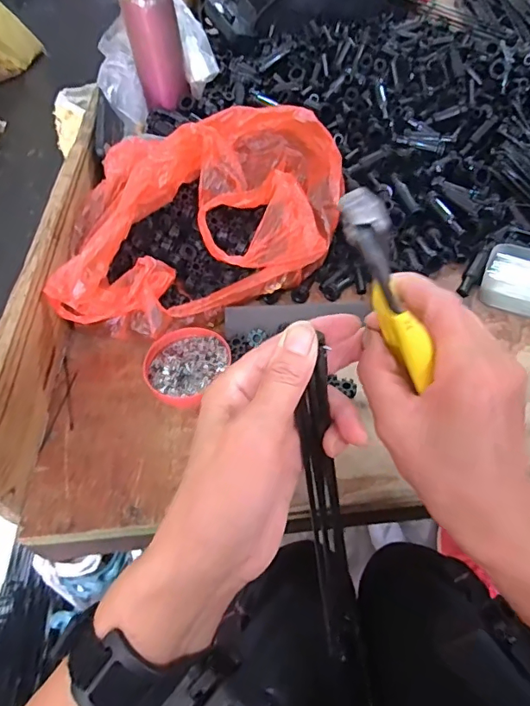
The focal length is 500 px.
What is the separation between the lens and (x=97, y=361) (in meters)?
0.502

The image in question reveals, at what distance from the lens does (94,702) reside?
0.732ft

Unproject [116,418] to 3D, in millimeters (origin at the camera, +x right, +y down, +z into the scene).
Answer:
(-133, 58, 460)

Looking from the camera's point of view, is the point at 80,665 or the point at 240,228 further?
the point at 240,228

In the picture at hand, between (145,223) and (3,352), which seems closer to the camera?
(3,352)

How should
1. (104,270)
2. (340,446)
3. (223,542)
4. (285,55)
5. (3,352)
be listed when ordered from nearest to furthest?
1. (223,542)
2. (340,446)
3. (3,352)
4. (104,270)
5. (285,55)

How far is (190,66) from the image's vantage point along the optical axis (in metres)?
0.688

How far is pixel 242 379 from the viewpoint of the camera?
0.251 m

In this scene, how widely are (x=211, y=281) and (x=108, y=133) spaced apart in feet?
0.867

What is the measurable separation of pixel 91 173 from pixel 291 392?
19.51 inches

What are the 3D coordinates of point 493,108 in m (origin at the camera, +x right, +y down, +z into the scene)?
(0.305, -0.327, 0.640)

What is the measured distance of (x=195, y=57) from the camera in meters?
0.679

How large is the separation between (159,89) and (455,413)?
0.638 meters

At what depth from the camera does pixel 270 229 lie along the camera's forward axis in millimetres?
477

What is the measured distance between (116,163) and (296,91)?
0.264 m

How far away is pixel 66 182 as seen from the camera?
1.829 feet

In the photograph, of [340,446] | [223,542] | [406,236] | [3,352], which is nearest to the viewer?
[223,542]

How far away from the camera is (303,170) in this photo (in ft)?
1.780

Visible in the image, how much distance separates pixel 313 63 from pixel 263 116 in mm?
243

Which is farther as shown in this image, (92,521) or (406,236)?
(406,236)

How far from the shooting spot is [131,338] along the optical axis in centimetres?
50.8

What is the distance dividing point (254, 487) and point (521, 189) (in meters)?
0.506

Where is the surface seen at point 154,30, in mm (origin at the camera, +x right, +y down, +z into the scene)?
(-139, -406, 624)
